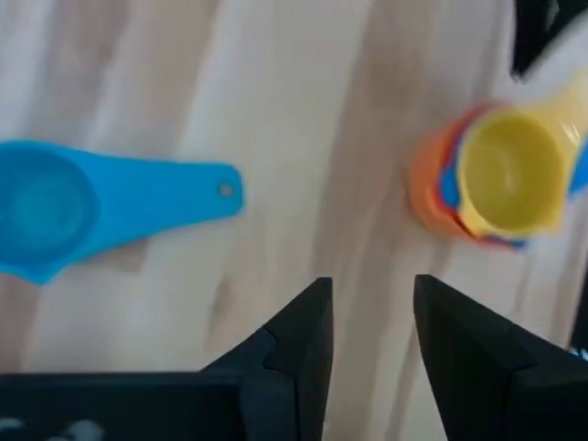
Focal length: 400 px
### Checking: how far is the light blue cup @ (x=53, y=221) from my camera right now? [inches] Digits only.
8.6

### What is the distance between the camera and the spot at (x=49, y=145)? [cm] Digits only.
19.8

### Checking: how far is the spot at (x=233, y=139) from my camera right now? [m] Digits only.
0.244

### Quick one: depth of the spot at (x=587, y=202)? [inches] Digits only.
12.2

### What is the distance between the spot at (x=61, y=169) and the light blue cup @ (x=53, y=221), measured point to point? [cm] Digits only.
3.0

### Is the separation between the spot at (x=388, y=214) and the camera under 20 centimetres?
no

